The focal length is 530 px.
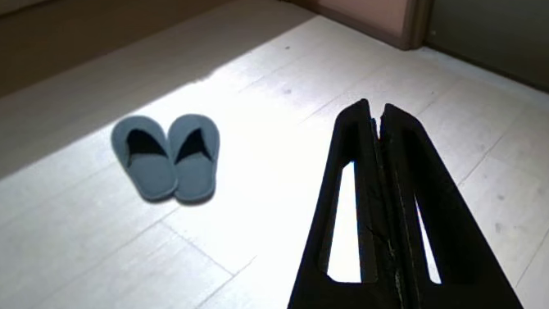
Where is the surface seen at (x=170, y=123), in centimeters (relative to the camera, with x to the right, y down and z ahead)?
(-23.8, -7.2, 126.1)

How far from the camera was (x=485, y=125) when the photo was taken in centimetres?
124.1

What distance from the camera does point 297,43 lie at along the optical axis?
1.551 meters

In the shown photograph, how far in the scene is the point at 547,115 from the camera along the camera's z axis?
4.175 feet

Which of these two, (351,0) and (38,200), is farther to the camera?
(351,0)

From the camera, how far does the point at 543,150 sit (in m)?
1.165

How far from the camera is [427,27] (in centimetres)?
150.7

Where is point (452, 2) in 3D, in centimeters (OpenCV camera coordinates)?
(49.4, -42.3, 141.1)

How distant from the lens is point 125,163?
3.767 feet

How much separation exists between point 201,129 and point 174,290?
41.2cm

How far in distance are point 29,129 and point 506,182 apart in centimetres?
105.4

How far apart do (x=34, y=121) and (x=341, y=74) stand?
0.751m

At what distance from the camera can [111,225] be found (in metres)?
1.028

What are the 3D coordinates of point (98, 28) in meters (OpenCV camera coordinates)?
(-0.507, -0.368, 1.597)

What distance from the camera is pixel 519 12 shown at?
4.242 feet

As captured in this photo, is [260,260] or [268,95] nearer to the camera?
[260,260]

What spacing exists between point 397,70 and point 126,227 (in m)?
0.824

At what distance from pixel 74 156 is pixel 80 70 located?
33.9 centimetres

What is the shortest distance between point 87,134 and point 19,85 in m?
0.282

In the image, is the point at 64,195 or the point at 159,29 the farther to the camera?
the point at 159,29

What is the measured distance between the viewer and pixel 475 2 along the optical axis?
136.4cm
